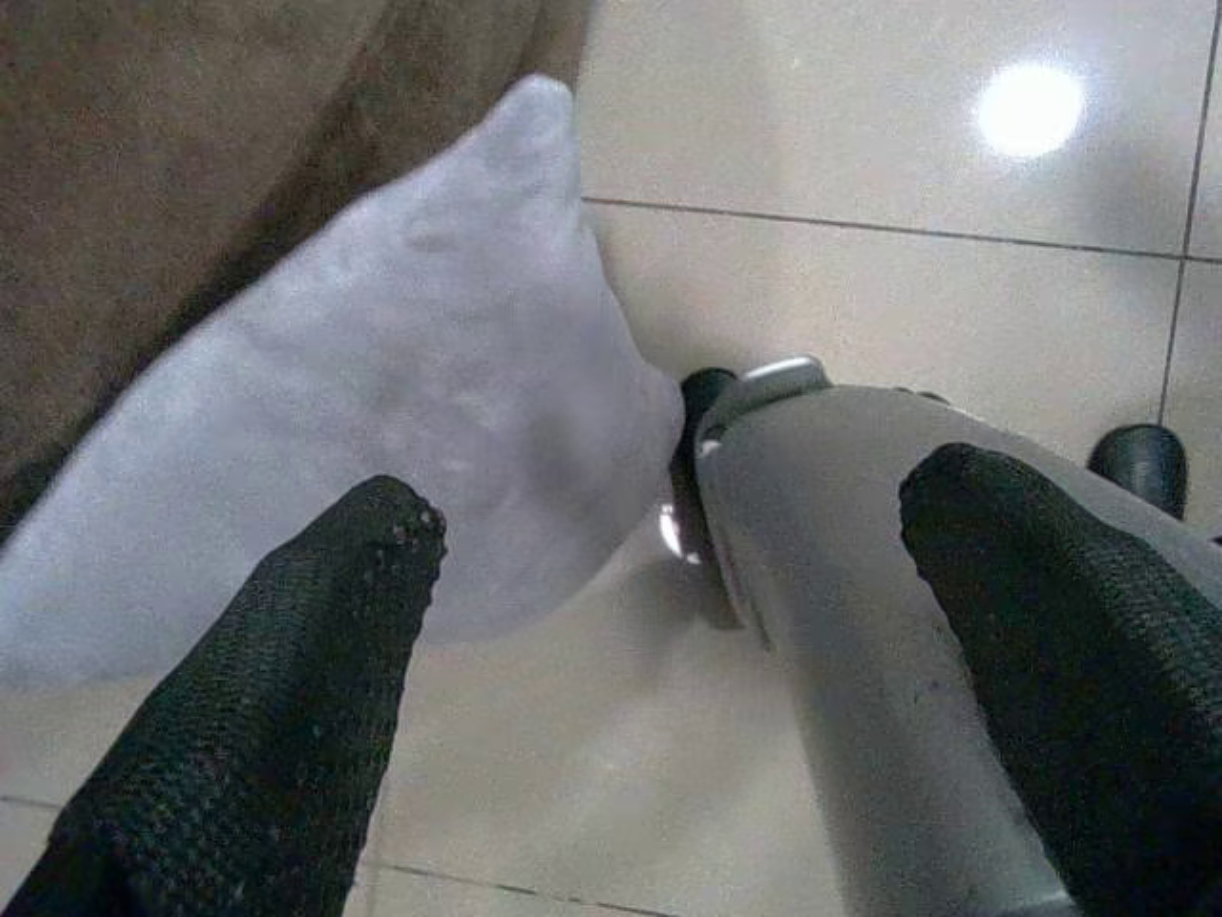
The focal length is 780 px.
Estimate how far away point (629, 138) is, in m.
0.626
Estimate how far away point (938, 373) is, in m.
0.606
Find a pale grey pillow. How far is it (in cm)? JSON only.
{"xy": [363, 438], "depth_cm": 26.1}
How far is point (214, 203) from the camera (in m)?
0.272
